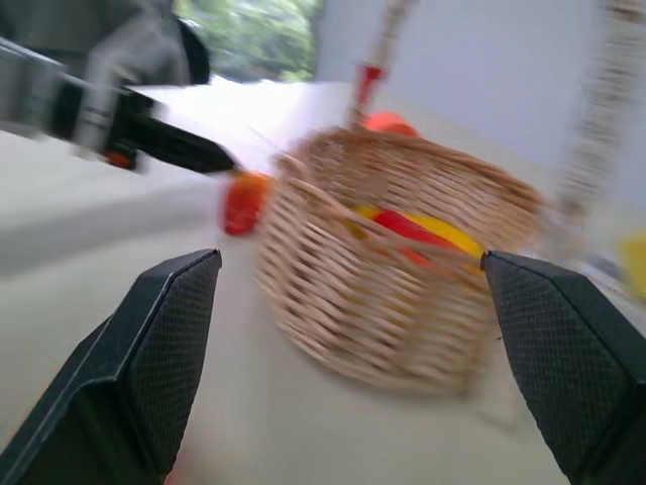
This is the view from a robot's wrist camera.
the basket at (404, 264) distance from point (137, 140) (centimetres): 22.7
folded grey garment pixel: Not in this picture
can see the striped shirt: Nope
farthest of point (176, 155) and point (175, 406): point (176, 155)
